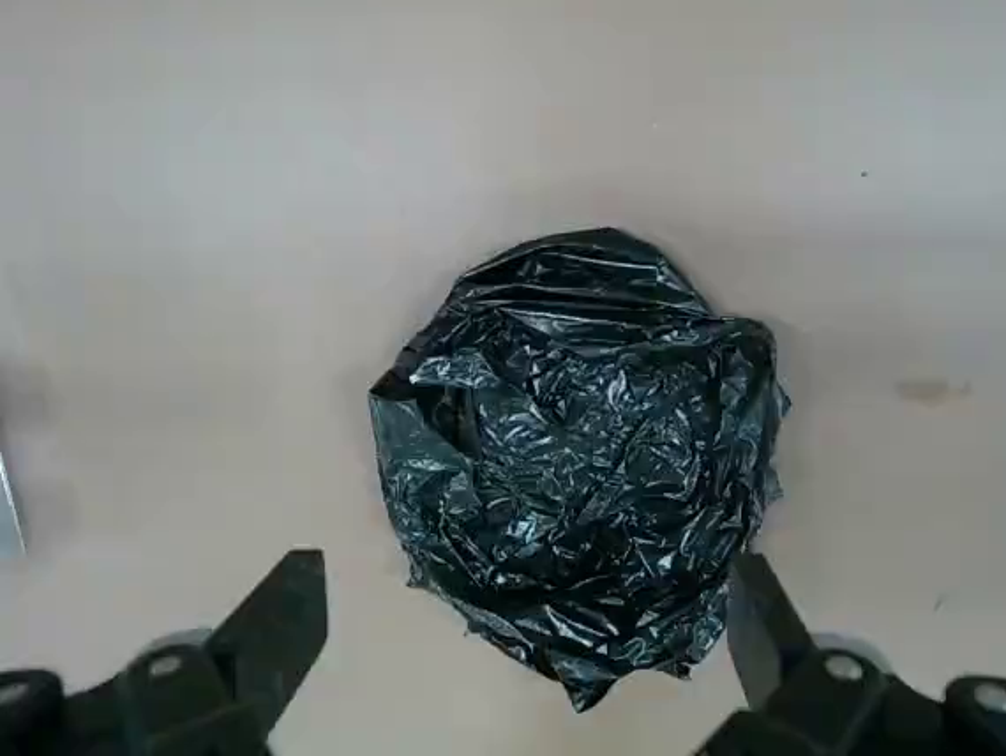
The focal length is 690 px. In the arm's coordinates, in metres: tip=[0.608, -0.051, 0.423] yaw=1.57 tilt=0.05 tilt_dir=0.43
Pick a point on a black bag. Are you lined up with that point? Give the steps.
Black bag: pixel (578, 424)
Spot straight below the gripper: (555, 324)
Error right in the picture ≈ 0.017 m
Error up in the picture ≈ -0.088 m
Picture right, in the arm's axes = (cos(yaw), sin(yaw)) = (cos(1.57), sin(1.57)) = (0.001, 1.000)
Picture up, in the arm's axes = (-sin(yaw), cos(yaw)) = (-1.000, 0.001)
Move = error right × picture right + error up × picture up = 0.017 × (0.001, 1.000) + (-0.088) × (-1.000, 0.001) = (0.088, 0.017) m
Target = tip + move = (0.608, -0.051) + (0.088, 0.017) = (0.696, -0.034) m
Distance to move = √(0.088² + 0.017²) = 0.090 m
Lined up (within 0.02 m)? 0.090 ≥ 0.02, so no
